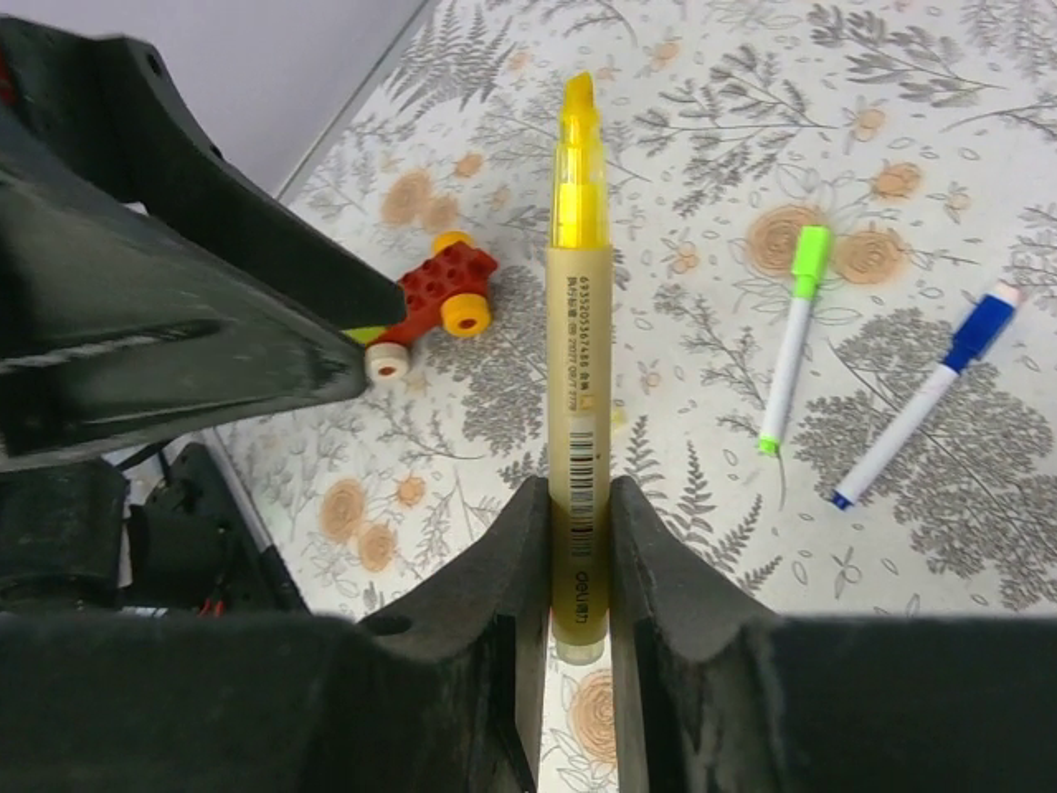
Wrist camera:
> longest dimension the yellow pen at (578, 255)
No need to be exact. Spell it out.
Ten centimetres.
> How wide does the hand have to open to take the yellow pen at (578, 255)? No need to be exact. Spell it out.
One centimetre.
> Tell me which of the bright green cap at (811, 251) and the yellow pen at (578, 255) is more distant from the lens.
The bright green cap.
